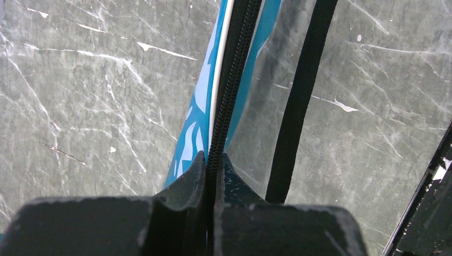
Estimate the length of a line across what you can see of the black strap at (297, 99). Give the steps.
Real size ≈ 2.7 cm
Edges: (288, 97), (308, 102)
Size in pixels = √((308 - 288)² + (102 - 97)²) = 21 px
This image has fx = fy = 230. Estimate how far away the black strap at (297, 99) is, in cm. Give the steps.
Distance = focal length × real size / size in pixels = 230 × 2.7 / 21 = 29.6 cm
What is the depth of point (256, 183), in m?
0.338
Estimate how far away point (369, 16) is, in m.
0.279
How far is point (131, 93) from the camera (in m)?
0.364
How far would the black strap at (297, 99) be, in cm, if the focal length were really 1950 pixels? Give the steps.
Distance = focal length × real size / size in pixels = 1950 × 2.7 / 21 = 250.7 cm
